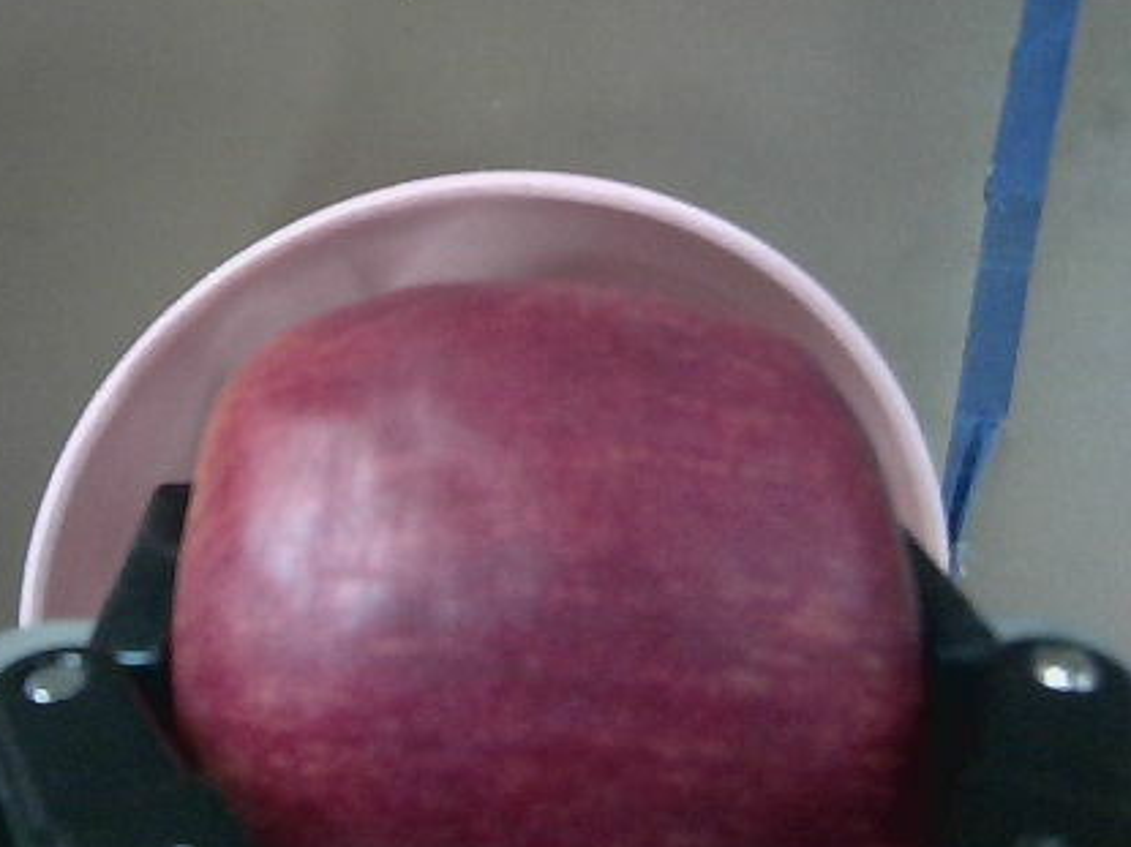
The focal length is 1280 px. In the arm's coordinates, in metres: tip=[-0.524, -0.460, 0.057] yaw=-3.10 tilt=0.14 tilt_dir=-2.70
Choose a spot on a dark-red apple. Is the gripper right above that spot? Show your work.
Dark-red apple: pixel (543, 619)
Spot straight below the gripper: (508, 549)
Error right in the picture ≈ -0.005 m, after correcting for the viewing angle (in raw pixels, the point is right of the landing spot)
Error up in the picture ≈ 0.015 m, after correcting for the viewing angle (in raw pixels, the point is below the landing spot)
Picture right, in the arm's axes = (cos(yaw), sin(yaw)) = (cos(-3.10), sin(-3.10)) = (-0.999, -0.042)
Picture up, in the arm's axes = (-sin(yaw), cos(yaw)) = (0.042, -0.999)
Move = error right · picture right + error up · picture up = -0.005 · (-0.999, -0.042) + 0.015 · (0.042, -0.999) = (0.006, -0.015) m
Target = tip + move = (-0.524, -0.460) + (0.006, -0.015) = (-0.518, -0.475) m
Distance to move = √(0.006² + (-0.015)²) = 0.016 m
Lined up (within 0.02 m)? 0.016 < 0.02, so yes
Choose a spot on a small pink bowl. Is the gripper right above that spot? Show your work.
Small pink bowl: pixel (470, 224)
Spot straight below the gripper: (508, 549)
Error right in the picture ≈ 0.000 m
Error up in the picture ≈ 0.037 m
Picture right, in the arm's axes = (cos(yaw), sin(yaw)) = (cos(-3.10), sin(-3.10)) = (-0.999, -0.042)
Picture up, in the arm's axes = (-sin(yaw), cos(yaw)) = (0.042, -0.999)
Move = error right · picture right + error up · picture up = 0.000 · (-0.999, -0.042) + 0.037 · (0.042, -0.999) = (0.002, -0.037) m
Target = tip + move = (-0.524, -0.460) + (0.002, -0.037) = (-0.522, -0.497) m
Distance to move = √(0.002² + (-0.037)²) = 0.037 m
Lined up (within 0.02 m)? 0.037 ≥ 0.02, so no
